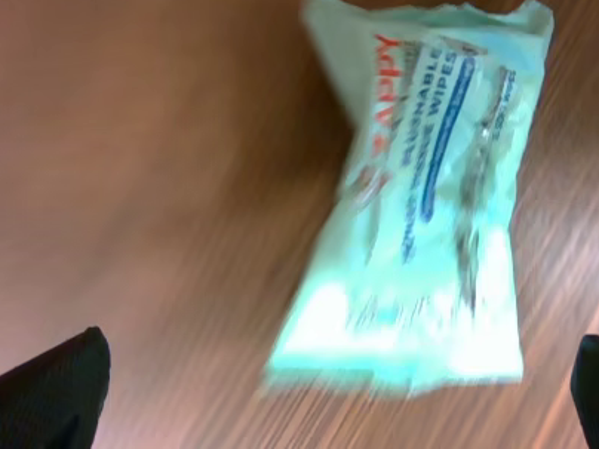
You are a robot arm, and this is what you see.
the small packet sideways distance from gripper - 1.7 cm right
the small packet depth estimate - 14.0 cm
